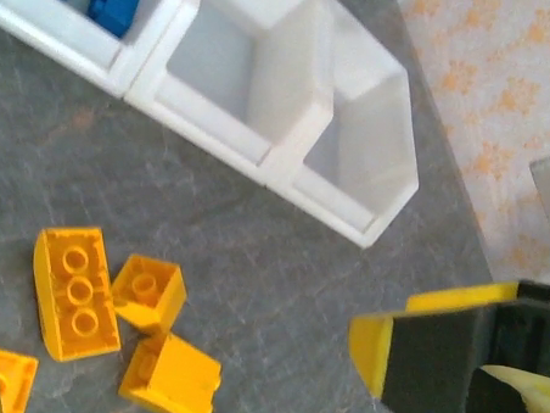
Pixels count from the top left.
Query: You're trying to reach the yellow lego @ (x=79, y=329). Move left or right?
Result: Left
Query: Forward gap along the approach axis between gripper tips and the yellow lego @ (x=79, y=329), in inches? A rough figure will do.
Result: Around 5 inches
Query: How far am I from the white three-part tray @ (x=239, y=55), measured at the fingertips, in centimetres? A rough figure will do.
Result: Around 37 centimetres
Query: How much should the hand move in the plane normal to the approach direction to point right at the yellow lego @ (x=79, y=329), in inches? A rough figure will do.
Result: 3 inches to the left; 3 inches down
